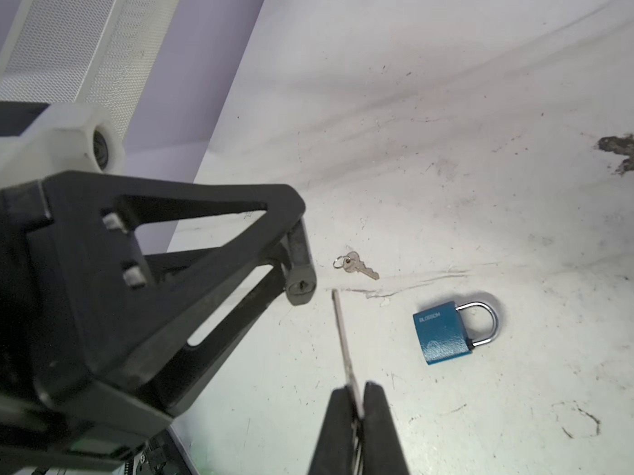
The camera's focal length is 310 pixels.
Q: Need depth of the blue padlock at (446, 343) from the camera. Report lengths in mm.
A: 230 mm
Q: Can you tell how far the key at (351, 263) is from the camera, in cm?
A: 31 cm
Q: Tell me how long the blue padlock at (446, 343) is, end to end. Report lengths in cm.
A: 6 cm
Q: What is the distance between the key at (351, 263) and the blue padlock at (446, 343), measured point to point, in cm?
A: 12 cm
